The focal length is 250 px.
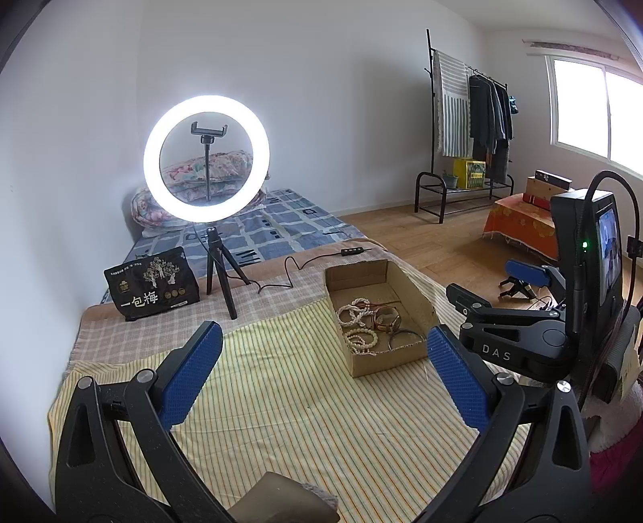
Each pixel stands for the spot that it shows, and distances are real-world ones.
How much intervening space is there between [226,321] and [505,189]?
3388 mm

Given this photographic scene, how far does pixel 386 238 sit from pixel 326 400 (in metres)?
1.407

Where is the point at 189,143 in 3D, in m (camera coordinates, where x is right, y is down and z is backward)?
(-0.876, -0.724, -1.347)

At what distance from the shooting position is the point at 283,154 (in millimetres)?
1665

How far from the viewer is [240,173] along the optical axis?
1119 millimetres

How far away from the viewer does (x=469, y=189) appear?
196.0cm

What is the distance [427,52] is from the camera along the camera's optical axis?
1.656 m

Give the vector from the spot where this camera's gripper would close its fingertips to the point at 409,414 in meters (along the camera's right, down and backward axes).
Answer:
(0.128, 0.201, -0.162)

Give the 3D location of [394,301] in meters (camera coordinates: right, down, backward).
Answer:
(0.160, 0.105, -0.526)

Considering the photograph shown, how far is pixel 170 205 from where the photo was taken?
42.4 cm

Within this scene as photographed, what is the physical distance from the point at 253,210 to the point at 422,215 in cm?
145.0

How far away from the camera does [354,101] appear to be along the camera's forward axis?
1677mm

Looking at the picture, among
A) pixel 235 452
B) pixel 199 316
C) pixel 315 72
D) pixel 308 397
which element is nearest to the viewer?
pixel 235 452

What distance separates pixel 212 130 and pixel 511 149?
3311 millimetres

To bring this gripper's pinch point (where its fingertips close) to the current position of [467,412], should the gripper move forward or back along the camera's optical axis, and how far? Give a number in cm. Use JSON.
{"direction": "back", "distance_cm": 6.4}

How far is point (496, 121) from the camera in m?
1.582

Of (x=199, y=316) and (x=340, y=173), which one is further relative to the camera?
(x=340, y=173)

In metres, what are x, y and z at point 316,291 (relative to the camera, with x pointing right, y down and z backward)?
(-0.016, 0.091, -0.590)

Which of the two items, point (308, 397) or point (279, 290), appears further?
point (279, 290)

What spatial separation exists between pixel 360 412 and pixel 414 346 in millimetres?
129

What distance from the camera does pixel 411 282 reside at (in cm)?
49.1

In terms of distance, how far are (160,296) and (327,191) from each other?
160.5 cm

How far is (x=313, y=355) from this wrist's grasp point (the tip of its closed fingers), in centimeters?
31.6

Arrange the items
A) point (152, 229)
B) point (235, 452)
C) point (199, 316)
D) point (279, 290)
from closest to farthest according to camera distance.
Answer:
point (235, 452), point (199, 316), point (279, 290), point (152, 229)

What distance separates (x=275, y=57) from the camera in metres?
1.311

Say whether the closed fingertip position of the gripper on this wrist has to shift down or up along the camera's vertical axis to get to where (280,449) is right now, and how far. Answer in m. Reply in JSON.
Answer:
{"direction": "down", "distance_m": 0.231}

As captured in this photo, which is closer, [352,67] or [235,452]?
[235,452]
